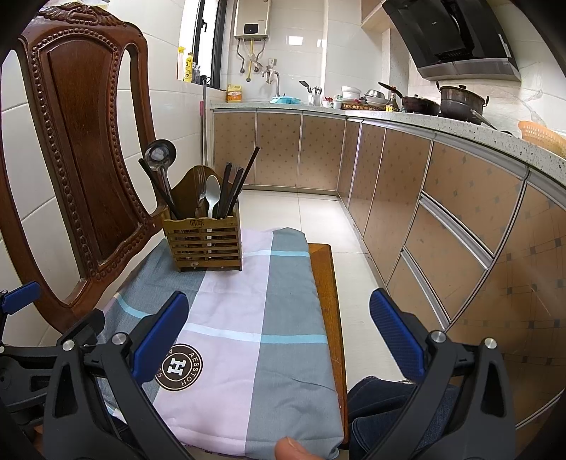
Where along the depth axis is the spot at [383, 125], counting from the camera, in inches? Roughly is fine.

The range from the camera to the spot at [383, 125] is 37 inches.

how far the pale tiled floor at pixel [311, 219] from the wok at pixel [419, 103]
[inches] Roughly is fine.

As the crow flies, the pale tiled floor at pixel [311, 219] to the wok at pixel [419, 103] is 42 inches.

Tell me if the wok at pixel [419, 103] is nearer to the camera than 30 inches. Answer yes or no.

no

Hey, which is nearer the camera, the pale tiled floor at pixel [311, 219] or the fork at pixel [200, 193]?

Of the pale tiled floor at pixel [311, 219] and the fork at pixel [200, 193], the lower depth value goes to the fork.

Please report the distance between the lens and the spot at [346, 311]. [inches] Roughly is fine.

The photo places the spot at [346, 311] at a depth of 33 inches.

